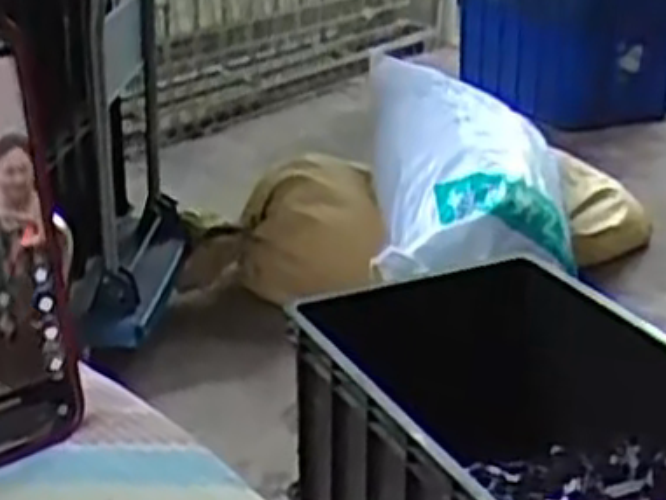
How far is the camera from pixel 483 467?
5.169 ft

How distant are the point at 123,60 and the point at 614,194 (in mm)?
1112

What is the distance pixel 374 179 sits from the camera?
258.6cm

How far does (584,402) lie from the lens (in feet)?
5.024

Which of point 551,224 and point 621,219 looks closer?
point 551,224

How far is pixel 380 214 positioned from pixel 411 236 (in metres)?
0.277

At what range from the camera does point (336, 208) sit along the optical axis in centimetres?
239.0

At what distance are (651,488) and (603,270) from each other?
1182 millimetres

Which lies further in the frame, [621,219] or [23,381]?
[621,219]

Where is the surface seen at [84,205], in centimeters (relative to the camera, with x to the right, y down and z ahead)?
(-45.8, -8.2, 215.3)

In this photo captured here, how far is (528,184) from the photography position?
2.268 metres

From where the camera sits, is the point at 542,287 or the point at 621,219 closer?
the point at 542,287

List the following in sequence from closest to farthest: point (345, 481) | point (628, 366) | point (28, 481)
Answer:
point (28, 481) < point (628, 366) < point (345, 481)

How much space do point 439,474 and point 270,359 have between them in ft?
3.375

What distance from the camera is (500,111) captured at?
2451 millimetres

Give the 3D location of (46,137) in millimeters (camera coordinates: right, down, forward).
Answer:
(-505, -199, 2052)

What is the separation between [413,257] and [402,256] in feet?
0.061

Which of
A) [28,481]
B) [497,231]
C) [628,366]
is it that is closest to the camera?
[28,481]

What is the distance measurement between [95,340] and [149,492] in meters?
1.759

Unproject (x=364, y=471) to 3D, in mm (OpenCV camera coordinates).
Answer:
(41, 292, 1569)

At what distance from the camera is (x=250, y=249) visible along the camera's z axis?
8.265ft

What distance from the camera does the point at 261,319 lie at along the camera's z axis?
240.3 centimetres

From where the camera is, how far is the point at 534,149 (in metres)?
2.438
